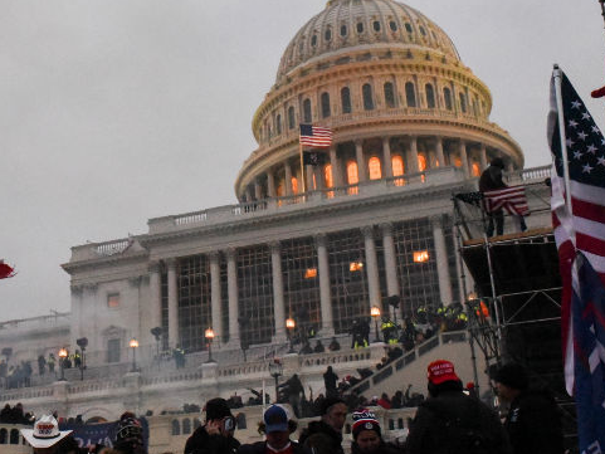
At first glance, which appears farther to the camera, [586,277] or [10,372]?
[10,372]

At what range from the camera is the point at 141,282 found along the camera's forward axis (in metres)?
66.8

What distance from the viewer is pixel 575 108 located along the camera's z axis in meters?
8.25

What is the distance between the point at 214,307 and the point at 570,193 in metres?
56.4

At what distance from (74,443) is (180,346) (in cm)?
5446

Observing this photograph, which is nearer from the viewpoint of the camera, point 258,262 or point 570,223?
point 570,223

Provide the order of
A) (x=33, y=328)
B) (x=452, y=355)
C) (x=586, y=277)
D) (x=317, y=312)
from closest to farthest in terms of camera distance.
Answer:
1. (x=586, y=277)
2. (x=452, y=355)
3. (x=317, y=312)
4. (x=33, y=328)

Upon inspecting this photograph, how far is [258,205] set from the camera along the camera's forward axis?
67.5m

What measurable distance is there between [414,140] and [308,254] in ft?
70.7

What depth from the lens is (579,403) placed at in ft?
21.3

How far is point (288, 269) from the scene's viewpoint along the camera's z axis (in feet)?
209

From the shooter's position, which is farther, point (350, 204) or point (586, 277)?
point (350, 204)

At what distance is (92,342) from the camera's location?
66.2 metres

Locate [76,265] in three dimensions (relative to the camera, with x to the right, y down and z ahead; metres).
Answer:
(-16.34, 2.83, 68.89)

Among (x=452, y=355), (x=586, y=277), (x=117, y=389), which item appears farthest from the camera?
(x=117, y=389)

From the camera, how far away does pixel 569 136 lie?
8093 mm

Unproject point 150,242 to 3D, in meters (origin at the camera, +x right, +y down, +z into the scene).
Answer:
(-10.49, 1.05, 66.30)

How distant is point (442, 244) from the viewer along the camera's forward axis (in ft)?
197

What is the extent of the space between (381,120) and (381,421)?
55200 mm

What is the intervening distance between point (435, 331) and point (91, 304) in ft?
112

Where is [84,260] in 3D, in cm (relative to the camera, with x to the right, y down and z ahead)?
(-1566, 246, 6878)

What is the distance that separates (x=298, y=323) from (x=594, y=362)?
180 feet

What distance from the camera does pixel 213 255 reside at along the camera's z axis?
65.2m
